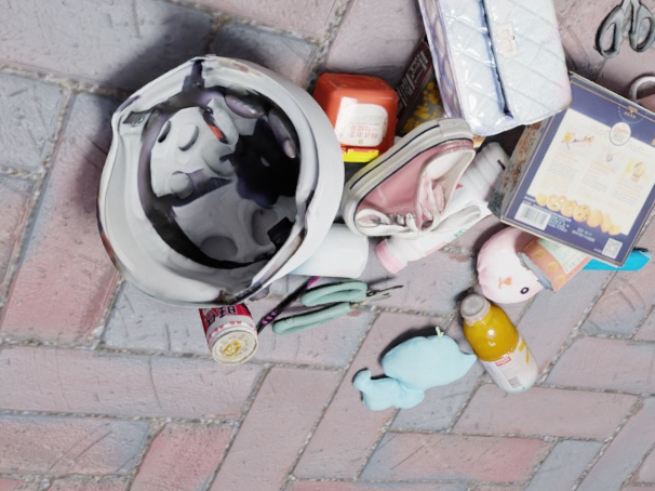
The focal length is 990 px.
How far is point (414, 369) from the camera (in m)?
1.32
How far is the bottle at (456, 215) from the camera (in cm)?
117.8
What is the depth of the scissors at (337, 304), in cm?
121.8
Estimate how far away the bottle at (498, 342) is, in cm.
136.0
